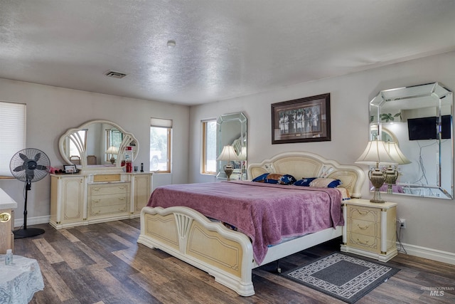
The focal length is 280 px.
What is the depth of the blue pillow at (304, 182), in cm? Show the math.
Edges: (293, 184), (316, 177)
True span ~ 34.5 cm
Span in pixels = sqrt((316 - 293)**2 + (184 - 177)**2) = 24 px
Depth = focal length * true span / span in pixels = 280 * 34.5 / 24 = 402.5 cm
